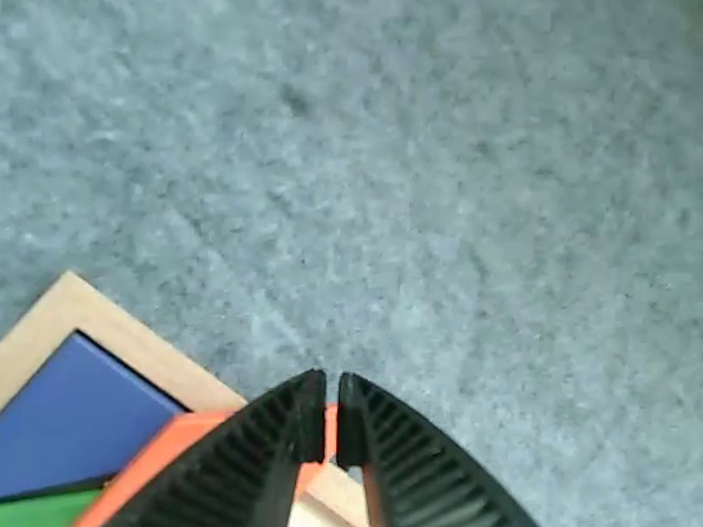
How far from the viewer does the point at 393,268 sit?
17.5 centimetres

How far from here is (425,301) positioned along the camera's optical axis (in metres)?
0.177

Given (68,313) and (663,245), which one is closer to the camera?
(68,313)

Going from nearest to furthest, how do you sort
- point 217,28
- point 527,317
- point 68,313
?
point 68,313, point 217,28, point 527,317

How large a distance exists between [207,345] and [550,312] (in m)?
0.111

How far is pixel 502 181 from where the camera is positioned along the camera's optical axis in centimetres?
19.2

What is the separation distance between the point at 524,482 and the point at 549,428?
0.019 m

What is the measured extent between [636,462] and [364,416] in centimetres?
13.6

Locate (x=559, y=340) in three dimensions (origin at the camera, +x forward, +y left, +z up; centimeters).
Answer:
(19.2, -7.0, -2.6)

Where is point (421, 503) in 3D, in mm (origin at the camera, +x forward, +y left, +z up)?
(85, -10, -36)

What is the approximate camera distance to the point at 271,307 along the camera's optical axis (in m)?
0.162

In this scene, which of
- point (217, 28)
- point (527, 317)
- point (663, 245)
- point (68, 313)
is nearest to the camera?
point (68, 313)

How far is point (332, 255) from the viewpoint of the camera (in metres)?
0.169

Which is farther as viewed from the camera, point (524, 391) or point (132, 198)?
point (524, 391)

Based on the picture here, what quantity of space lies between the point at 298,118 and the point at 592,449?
0.143 metres

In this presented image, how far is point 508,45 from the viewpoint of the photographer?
7.83 inches

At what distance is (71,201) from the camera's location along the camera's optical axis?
0.148 m

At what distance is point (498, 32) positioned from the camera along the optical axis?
0.198 meters

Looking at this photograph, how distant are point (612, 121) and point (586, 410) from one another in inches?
4.09

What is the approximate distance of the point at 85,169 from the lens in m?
0.150

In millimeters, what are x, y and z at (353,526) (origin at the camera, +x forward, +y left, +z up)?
(155, -1, -71)

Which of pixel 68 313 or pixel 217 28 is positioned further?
pixel 217 28

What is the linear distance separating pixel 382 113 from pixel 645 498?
15.7 centimetres
